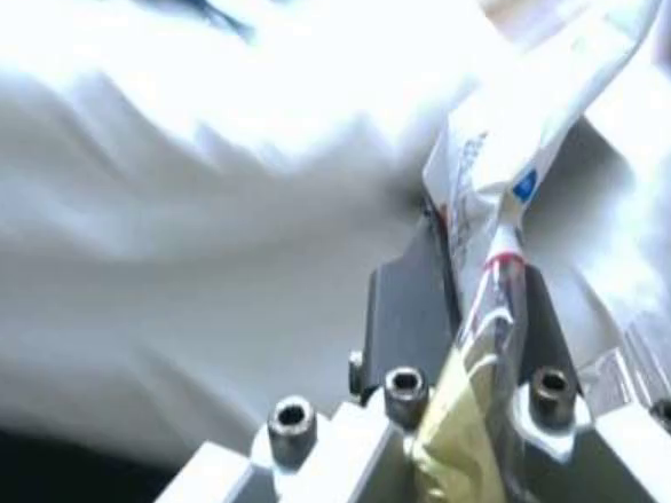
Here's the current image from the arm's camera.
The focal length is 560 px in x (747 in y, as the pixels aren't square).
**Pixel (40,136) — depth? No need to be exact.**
359 millimetres.

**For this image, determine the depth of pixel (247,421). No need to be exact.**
422 millimetres.

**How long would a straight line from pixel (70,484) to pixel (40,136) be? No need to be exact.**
203 millimetres.

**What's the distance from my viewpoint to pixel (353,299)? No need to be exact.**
444 millimetres.

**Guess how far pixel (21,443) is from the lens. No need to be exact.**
433 millimetres.

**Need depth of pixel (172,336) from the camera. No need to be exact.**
399 millimetres.

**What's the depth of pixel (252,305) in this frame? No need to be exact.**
415 millimetres.

